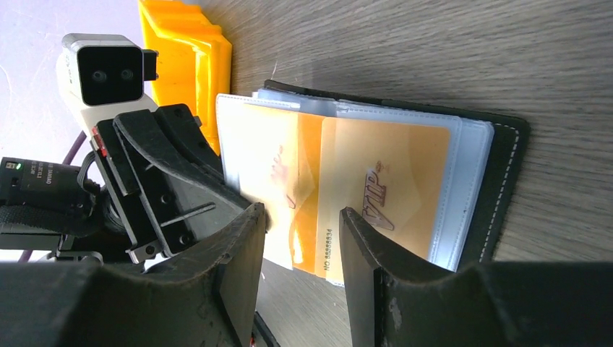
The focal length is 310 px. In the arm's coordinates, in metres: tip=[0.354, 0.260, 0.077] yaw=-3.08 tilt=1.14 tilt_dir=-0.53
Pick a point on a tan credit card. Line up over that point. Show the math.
Tan credit card: pixel (382, 170)
Going straight down, the gripper lands at: (320, 205)
Error right in the picture ≈ 0.021 m
Error up in the picture ≈ 0.022 m
Picture right, in the arm's axes = (cos(yaw), sin(yaw)) = (cos(-3.08), sin(-3.08)) = (-0.998, -0.062)
Picture up, in the arm's axes = (-sin(yaw), cos(yaw)) = (0.062, -0.998)
Move = error right × picture right + error up × picture up = 0.021 × (-0.998, -0.062) + 0.022 × (0.062, -0.998) = (-0.020, -0.023) m
Target = tip + move = (0.354, 0.260) + (-0.020, -0.023) = (0.334, 0.237) m
Distance to move = √((-0.020)² + (-0.023)²) = 0.030 m
Lined up to begin with (within 0.02 m)? 0.030 ≥ 0.02, so no
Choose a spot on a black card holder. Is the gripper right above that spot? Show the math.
Black card holder: pixel (512, 128)
Going straight down, the gripper lands at: (320, 205)
Error right in the picture ≈ 0.056 m
Error up in the picture ≈ 0.045 m
Picture right, in the arm's axes = (cos(yaw), sin(yaw)) = (cos(-3.08), sin(-3.08)) = (-0.998, -0.062)
Picture up, in the arm's axes = (-sin(yaw), cos(yaw)) = (0.062, -0.998)
Move = error right × picture right + error up × picture up = 0.056 × (-0.998, -0.062) + 0.045 × (0.062, -0.998) = (-0.053, -0.048) m
Target = tip + move = (0.354, 0.260) + (-0.053, -0.048) = (0.301, 0.212) m
Distance to move = √((-0.053)² + (-0.048)²) = 0.072 m
Lined up (within 0.02 m)? 0.072 ≥ 0.02, so no
